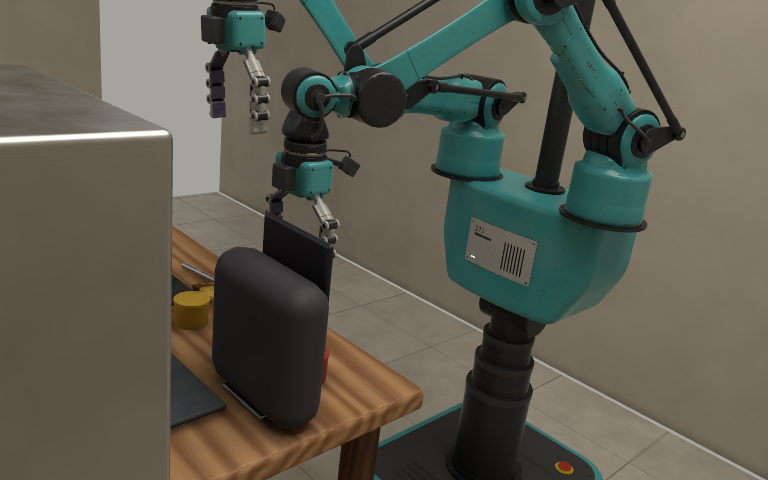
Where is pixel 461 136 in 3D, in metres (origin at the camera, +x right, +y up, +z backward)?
(0.171, 0.229, -1.471)

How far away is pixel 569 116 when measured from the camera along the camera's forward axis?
4.632 feet

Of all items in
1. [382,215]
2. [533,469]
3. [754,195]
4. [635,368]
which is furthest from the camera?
[382,215]

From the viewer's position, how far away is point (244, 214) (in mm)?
4141

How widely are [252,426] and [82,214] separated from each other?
1.853 ft

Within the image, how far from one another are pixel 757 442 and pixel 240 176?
10.528 ft

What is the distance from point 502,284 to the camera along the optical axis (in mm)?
1443

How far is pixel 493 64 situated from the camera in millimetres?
2738

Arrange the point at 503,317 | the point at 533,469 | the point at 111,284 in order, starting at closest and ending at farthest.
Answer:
the point at 111,284 < the point at 503,317 < the point at 533,469

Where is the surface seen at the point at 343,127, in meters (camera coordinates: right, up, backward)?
(-0.212, 0.590, -3.489)

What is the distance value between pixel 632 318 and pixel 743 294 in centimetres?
40.3

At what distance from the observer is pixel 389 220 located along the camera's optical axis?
10.947ft

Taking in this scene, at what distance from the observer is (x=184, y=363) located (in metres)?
1.082

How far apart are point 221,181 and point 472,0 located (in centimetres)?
234.4

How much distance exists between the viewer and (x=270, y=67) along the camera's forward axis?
3886mm

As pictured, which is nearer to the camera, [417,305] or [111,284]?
[111,284]

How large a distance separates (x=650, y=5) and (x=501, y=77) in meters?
0.648

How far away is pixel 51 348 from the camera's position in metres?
0.475

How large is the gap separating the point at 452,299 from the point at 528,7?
2169 mm

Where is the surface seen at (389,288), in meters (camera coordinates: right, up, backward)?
(0.027, -0.242, -3.318)

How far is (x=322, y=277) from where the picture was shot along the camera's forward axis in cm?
91.6

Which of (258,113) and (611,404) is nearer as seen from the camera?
(258,113)
